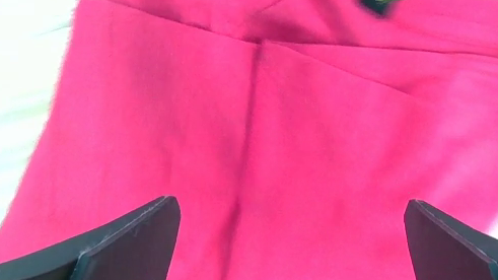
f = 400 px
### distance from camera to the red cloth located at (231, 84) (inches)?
7.9 in

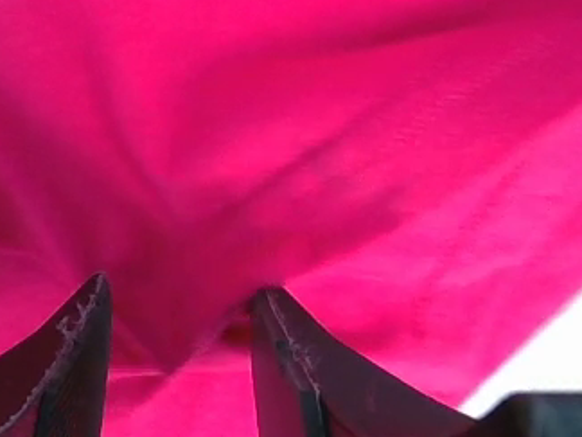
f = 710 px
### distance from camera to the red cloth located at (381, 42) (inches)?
5.7 in

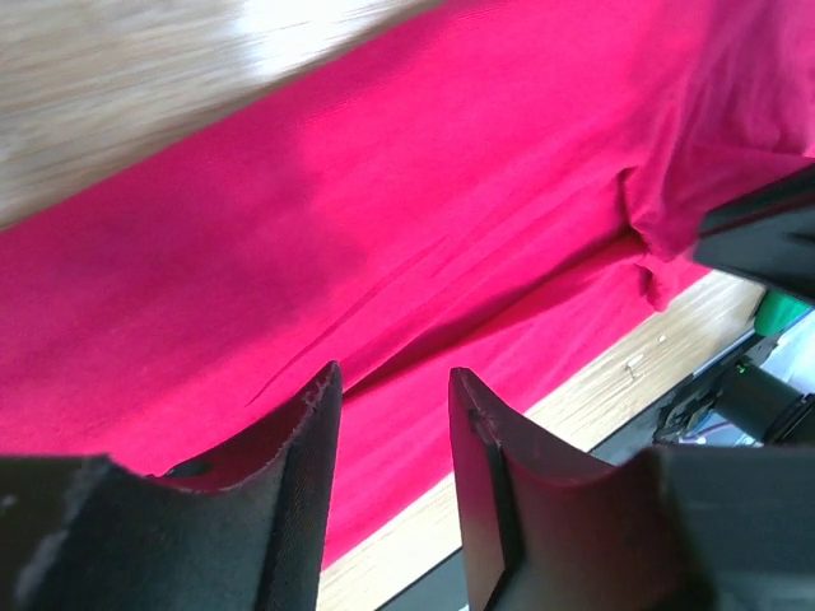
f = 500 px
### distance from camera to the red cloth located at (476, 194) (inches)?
6.9 in

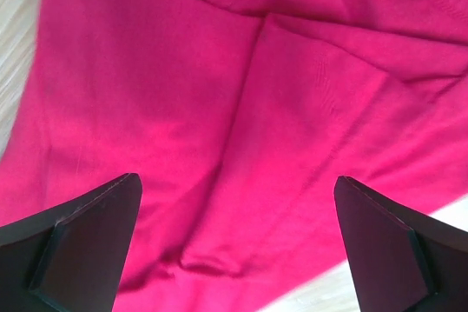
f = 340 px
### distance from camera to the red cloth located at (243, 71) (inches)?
6.3 in

